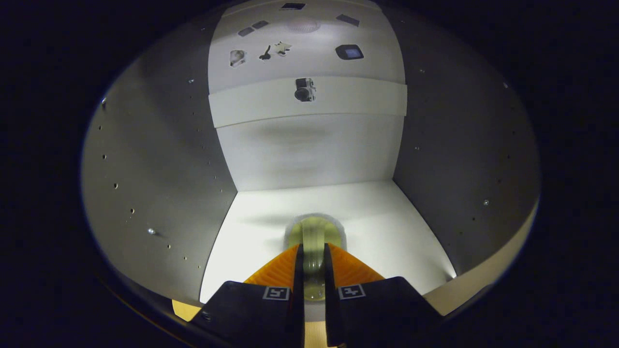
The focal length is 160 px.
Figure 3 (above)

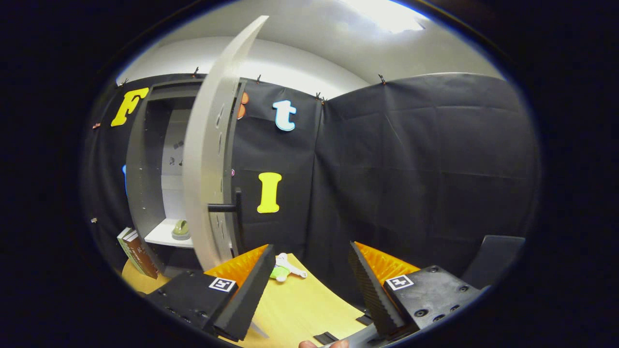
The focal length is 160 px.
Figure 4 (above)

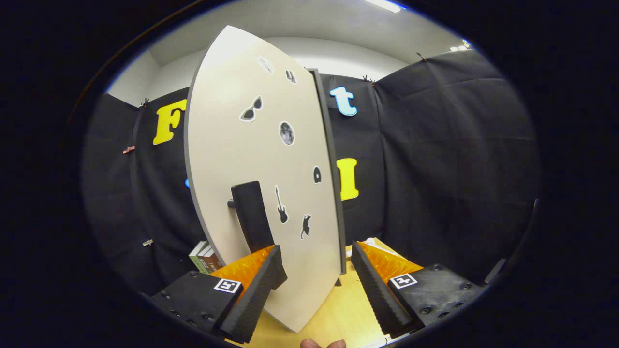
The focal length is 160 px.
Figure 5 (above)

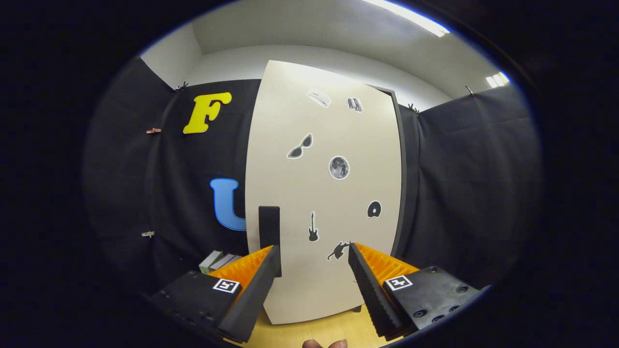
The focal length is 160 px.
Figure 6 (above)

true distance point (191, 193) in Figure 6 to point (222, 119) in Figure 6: 46.0 cm
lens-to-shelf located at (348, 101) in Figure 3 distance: 22.1 cm
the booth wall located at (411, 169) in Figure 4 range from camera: 64.0 cm
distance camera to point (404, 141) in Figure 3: 25.8 cm
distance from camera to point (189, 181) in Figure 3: 16.5 cm
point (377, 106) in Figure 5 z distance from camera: 106.3 cm
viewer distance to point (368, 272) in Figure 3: 8.7 cm
